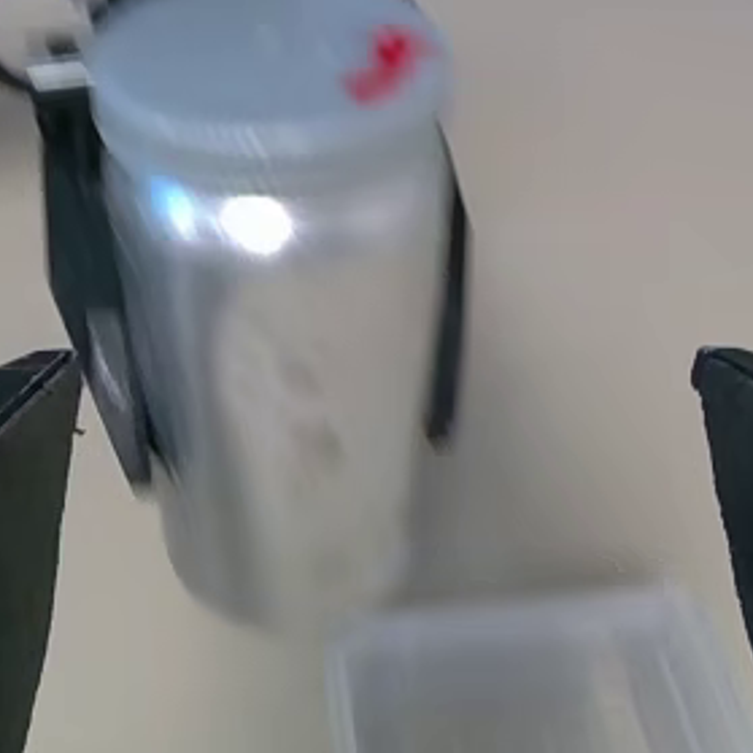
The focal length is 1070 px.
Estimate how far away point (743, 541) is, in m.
0.110
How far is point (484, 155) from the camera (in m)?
0.502
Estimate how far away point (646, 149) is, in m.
0.504
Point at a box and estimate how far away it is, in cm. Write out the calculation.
Pixel: (557, 694)
Endpoints: (334, 717), (738, 699)
Size in pixels = sqrt((738 - 334)^2 + (717 - 699)^2) = 404 px
True size: about 11.1 cm
Distance = focal length * true size / size in pixels = 1070 * 11.1 / 404 = 29.4 cm
